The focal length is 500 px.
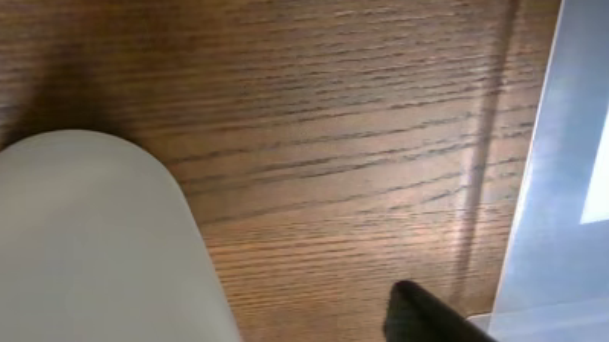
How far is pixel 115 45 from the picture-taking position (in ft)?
0.370

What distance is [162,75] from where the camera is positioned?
0.119m

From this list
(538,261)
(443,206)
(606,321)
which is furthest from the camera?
(606,321)

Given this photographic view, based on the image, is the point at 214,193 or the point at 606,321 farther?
the point at 606,321

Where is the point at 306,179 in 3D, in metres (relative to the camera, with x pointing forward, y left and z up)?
(0.144, 0.000, -0.002)

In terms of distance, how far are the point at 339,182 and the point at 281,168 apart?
1.8cm

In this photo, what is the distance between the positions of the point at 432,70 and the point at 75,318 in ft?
0.360

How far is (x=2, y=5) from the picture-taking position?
102 mm

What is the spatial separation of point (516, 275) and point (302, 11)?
12.1 cm

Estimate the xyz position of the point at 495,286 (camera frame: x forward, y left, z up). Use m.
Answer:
(0.182, -0.065, -0.039)

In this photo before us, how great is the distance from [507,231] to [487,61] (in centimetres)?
6.0

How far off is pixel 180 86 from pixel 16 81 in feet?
0.130

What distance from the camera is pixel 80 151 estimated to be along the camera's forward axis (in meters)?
0.107

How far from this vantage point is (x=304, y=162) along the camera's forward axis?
0.462 feet

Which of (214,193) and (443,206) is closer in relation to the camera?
(214,193)

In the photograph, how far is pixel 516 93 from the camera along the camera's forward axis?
14.8 centimetres

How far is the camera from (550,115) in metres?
0.154

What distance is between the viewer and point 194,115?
0.126 metres

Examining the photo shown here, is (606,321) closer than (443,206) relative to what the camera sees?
No

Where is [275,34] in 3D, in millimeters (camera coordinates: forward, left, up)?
(122, 7, 34)

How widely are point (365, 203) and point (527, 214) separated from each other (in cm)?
5.6

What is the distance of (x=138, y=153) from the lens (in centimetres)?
12.2

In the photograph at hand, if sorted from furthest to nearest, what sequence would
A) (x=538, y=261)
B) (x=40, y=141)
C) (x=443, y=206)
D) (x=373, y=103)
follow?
1. (x=538, y=261)
2. (x=443, y=206)
3. (x=373, y=103)
4. (x=40, y=141)
